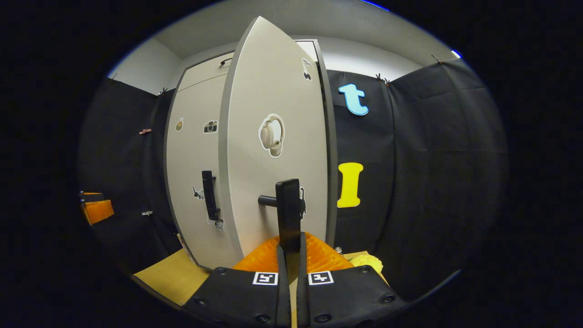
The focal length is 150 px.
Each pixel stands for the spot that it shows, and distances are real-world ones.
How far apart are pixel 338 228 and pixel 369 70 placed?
4.722 ft

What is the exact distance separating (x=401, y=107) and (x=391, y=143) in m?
0.335

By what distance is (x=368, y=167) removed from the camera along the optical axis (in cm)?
79.9

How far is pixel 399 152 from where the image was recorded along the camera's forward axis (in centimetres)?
77.1

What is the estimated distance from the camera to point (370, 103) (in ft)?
2.667

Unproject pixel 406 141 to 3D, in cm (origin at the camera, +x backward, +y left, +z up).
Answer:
(-71.3, -73.6, 19.1)

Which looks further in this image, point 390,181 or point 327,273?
point 390,181

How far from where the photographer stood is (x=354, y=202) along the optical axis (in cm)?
79.4

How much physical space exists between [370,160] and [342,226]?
0.497 m

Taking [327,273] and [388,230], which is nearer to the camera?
[327,273]

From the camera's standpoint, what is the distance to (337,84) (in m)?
0.807

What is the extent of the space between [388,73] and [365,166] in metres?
1.110

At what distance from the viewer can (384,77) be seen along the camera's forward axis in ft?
2.831

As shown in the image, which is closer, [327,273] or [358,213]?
[327,273]

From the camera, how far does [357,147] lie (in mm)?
794

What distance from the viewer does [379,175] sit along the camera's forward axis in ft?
2.642

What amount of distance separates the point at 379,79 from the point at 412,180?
37.22 inches

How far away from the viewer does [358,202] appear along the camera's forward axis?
0.794 m

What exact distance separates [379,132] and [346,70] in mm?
633

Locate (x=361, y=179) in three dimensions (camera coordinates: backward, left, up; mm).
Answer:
(-797, -410, -81)

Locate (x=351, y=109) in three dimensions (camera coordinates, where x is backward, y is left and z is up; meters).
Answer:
(-0.782, -0.363, 0.406)
